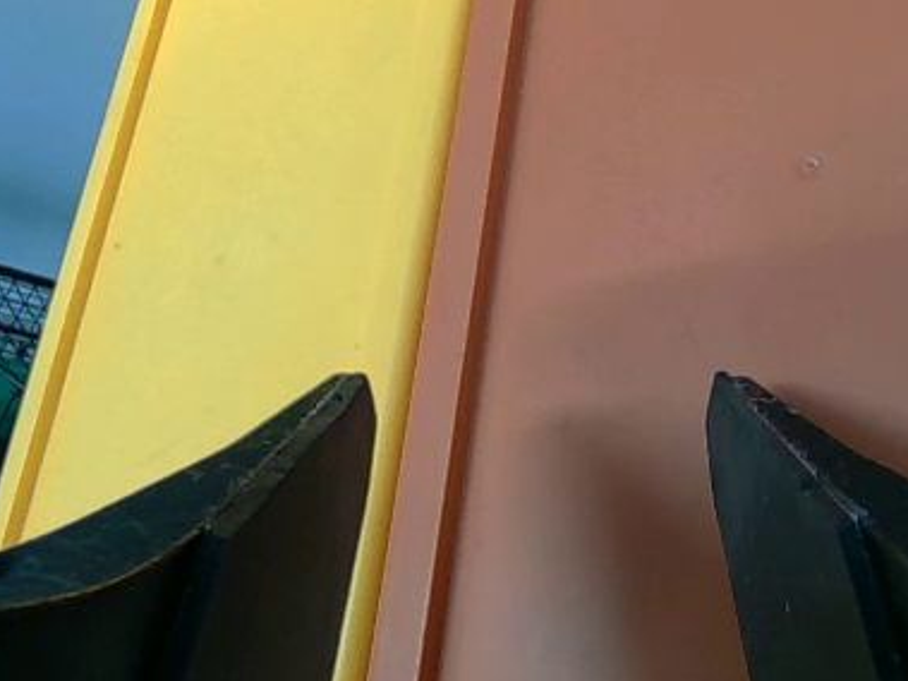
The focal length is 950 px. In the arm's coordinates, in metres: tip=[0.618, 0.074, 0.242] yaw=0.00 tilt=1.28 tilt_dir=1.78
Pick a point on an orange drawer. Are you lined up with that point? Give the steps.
Orange drawer: pixel (906, 171)
Where the gripper would land if it went straight down: (648, 428)
Offset right in the image ≈ 0.052 m
Offset up in the image ≈ 0.039 m
Image right, in the arm's axes = (cos(yaw), sin(yaw)) = (cos(0.00), sin(0.00)) = (1.000, 0.000)
Image up, in the arm's axes = (-sin(yaw), cos(yaw)) = (0.000, 1.000)
Move = offset right · image right + offset up · image up = 0.052 · (1.000, 0.000) + 0.039 · (0.000, 1.000) = (0.052, 0.039) m
New position = tip + move = (0.618, 0.074) + (0.052, 0.039) = (0.670, 0.113) m
Length of the move = √(0.052² + 0.039²) = 0.065 m
Lined up (within 0.02 m)? 0.065 ≥ 0.02, so no
